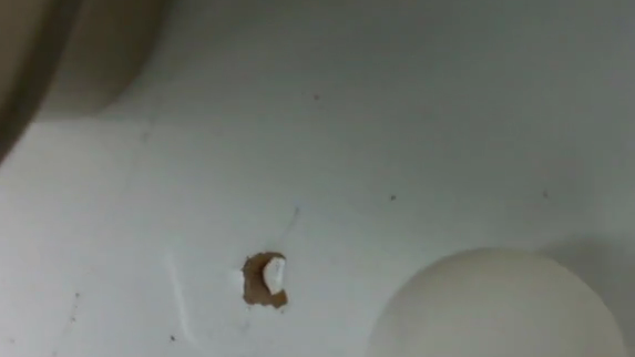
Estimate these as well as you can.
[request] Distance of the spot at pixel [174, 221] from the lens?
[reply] 182 millimetres
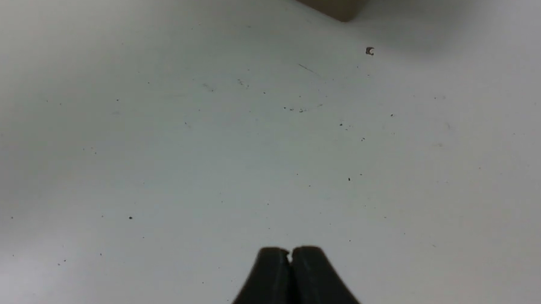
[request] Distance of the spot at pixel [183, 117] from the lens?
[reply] 479 millimetres
